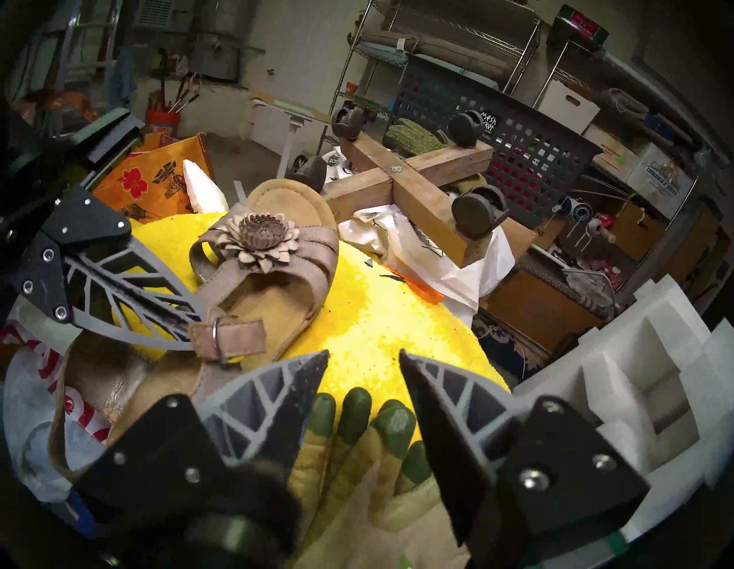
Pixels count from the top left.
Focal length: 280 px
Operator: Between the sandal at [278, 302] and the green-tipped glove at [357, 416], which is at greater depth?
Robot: the sandal
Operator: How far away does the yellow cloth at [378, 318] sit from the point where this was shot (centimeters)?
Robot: 26.0 centimetres
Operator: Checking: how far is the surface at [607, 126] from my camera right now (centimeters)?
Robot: 144.9 centimetres
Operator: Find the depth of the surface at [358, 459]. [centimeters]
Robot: 13.8 centimetres
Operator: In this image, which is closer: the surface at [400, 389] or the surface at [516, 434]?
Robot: the surface at [516, 434]
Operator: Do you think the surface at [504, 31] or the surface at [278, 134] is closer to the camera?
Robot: the surface at [504, 31]
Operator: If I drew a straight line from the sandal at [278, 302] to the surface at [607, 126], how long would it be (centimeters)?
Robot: 227.1 centimetres
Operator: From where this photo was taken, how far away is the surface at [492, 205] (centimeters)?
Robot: 25.3 centimetres
